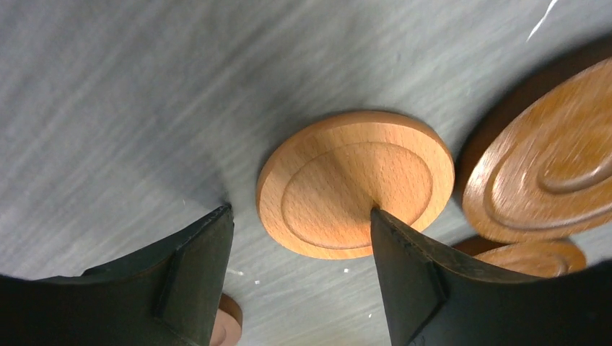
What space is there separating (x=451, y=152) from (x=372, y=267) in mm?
92

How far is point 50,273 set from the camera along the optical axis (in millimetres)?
170

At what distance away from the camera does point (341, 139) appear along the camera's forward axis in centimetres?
11.9

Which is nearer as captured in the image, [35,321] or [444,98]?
[35,321]

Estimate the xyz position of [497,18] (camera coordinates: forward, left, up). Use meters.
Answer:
(0.099, -0.062, 0.051)

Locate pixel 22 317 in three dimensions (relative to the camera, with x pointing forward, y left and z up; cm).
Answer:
(4.3, 3.9, -2.0)

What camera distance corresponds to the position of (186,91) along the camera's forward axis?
0.107 metres

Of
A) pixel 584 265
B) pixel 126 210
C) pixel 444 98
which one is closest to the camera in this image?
pixel 444 98

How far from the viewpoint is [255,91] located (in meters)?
0.109

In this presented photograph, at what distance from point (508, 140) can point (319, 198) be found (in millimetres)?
79

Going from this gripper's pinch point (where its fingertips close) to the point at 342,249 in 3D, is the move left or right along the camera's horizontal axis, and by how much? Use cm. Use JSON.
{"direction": "right", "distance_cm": 2.2}

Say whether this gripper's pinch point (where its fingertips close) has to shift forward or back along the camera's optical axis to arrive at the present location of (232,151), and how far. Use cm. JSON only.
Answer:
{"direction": "back", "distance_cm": 2.4}

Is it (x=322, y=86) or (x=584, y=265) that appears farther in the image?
(x=584, y=265)

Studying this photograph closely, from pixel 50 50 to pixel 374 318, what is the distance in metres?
0.255

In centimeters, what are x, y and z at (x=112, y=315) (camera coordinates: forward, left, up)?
(5.7, 3.6, -2.6)

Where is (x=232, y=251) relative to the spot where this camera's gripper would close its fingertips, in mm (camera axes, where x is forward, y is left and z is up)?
(22, 38, -24)

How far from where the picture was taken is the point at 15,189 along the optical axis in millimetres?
129

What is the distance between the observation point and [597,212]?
159 millimetres

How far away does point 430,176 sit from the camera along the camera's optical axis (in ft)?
0.442

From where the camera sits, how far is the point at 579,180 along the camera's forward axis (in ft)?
0.473

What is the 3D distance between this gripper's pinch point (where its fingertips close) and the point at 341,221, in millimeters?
20

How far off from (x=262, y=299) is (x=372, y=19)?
0.182 m

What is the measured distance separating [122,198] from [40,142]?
0.120 feet

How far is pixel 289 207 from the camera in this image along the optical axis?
0.141 m

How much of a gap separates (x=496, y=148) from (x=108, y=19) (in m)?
0.142

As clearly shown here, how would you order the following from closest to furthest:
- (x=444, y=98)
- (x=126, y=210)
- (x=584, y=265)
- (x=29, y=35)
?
(x=29, y=35) < (x=444, y=98) < (x=126, y=210) < (x=584, y=265)

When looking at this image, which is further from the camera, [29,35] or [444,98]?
[444,98]
